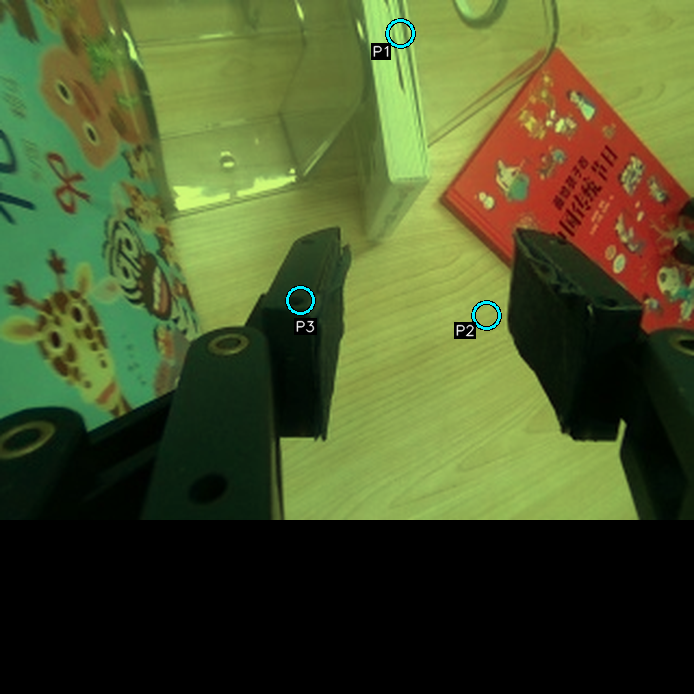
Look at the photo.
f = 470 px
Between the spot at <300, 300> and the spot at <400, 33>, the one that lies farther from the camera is the spot at <400, 33>.
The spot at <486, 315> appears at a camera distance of 0.322 metres.
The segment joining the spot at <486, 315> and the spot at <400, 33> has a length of 0.206 metres.
